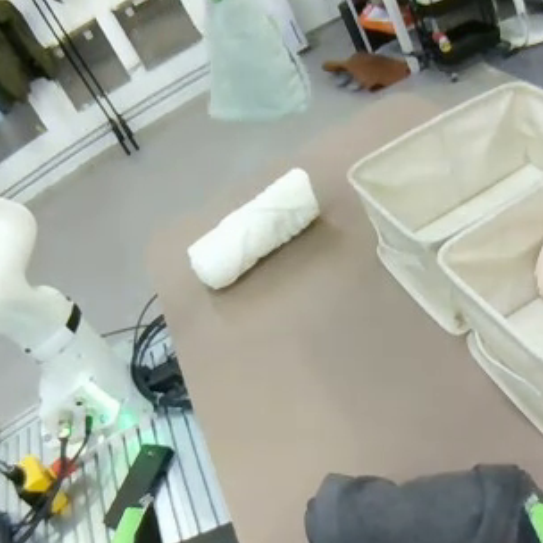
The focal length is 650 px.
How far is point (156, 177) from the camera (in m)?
3.614
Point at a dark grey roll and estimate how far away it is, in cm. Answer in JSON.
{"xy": [454, 515], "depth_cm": 50.9}
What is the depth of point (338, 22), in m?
4.241
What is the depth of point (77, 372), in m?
1.027
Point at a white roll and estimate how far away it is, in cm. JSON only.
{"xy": [283, 211], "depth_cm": 94.8}
